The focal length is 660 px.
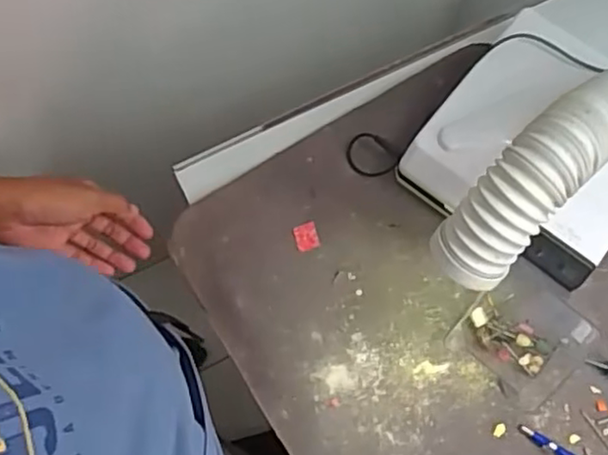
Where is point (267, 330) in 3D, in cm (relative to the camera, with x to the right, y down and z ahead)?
(-3.1, 9.3, 61.2)

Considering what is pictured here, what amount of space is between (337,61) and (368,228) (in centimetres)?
42.5

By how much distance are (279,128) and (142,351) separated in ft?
0.995

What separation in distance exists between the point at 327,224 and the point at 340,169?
5.8 cm

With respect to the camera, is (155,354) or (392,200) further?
(392,200)

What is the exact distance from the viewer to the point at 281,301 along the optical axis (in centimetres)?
61.9

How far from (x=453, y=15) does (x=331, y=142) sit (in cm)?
39.9

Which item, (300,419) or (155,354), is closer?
(155,354)

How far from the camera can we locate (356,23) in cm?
92.4

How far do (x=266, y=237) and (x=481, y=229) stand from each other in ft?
0.757

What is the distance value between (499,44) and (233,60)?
0.463 metres

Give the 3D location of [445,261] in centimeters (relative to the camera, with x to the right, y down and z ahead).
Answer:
(11.0, 2.5, 49.8)

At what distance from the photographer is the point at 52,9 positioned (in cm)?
81.3

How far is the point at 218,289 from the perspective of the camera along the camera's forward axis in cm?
62.3

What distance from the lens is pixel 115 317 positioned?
0.457m

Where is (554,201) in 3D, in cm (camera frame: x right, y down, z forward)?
(18.0, -1.9, 45.5)

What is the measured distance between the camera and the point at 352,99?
67.5 centimetres

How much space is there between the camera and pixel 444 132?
58.1 centimetres

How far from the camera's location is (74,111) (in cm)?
93.5

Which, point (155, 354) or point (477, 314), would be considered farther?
point (477, 314)

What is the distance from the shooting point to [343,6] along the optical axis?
0.901m
